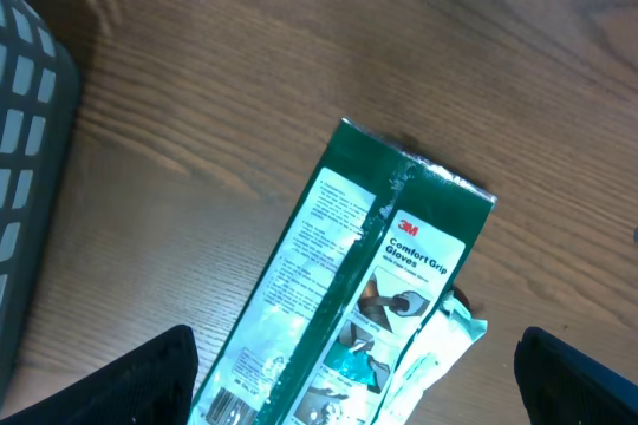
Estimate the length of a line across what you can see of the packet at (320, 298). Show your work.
True size ≈ 12.9 cm
Opposite edges: (265, 269), (409, 345)
Size in the image = sqrt((409 - 265)^2 + (345 - 269)^2) = 163 px
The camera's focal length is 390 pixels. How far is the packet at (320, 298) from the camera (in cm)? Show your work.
Depth = focal length * true size / size in the image = 390 * 12.9 / 163 = 30.9 cm
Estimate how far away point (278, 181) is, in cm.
31.5
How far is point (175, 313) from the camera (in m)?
0.31
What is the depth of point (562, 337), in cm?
33.9
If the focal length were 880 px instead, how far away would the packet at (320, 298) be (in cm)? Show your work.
Depth = focal length * true size / size in the image = 880 * 12.9 / 163 = 69.6 cm
